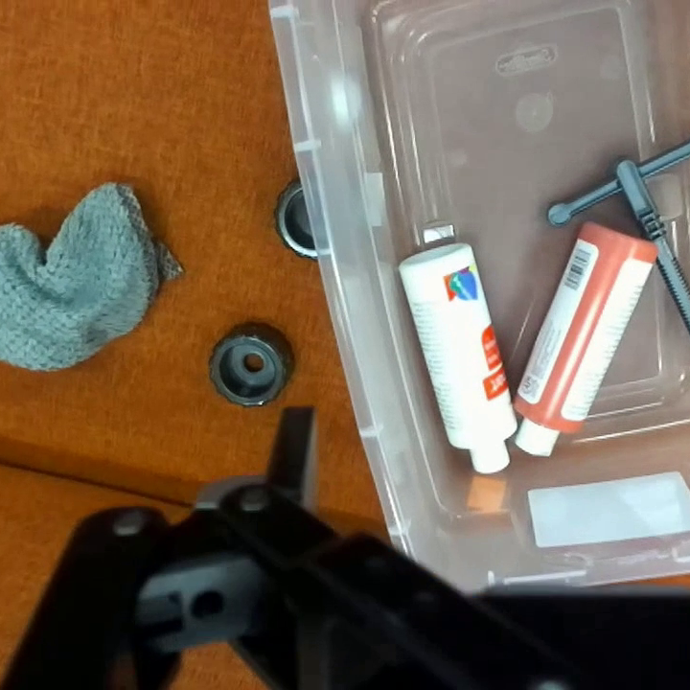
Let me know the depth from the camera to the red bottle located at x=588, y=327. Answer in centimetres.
46.8
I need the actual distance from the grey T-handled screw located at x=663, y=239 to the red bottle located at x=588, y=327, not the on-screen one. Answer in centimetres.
8.1
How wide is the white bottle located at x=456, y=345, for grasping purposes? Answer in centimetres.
5.3
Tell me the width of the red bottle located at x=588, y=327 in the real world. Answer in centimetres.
5.2
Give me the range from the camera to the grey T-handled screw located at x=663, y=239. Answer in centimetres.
47.8
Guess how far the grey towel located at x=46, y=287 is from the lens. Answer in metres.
0.481
